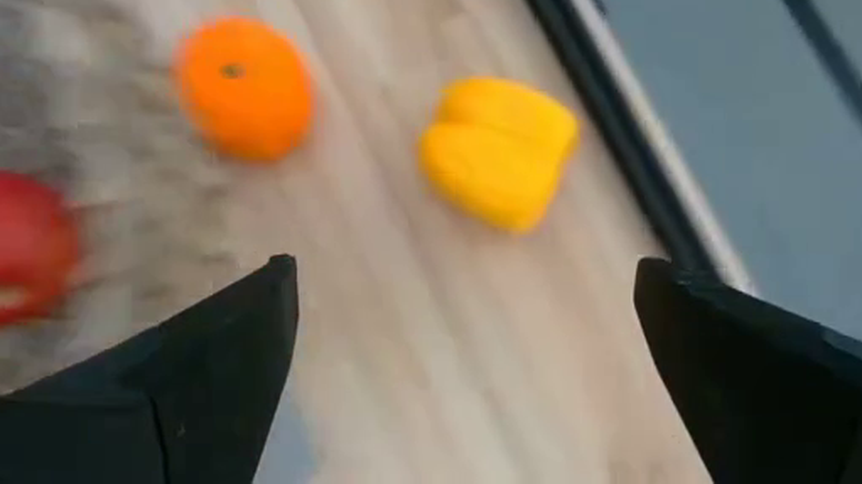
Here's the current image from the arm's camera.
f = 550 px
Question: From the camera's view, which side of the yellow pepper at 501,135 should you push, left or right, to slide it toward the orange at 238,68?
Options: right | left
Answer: right

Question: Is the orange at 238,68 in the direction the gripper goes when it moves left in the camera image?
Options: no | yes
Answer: yes

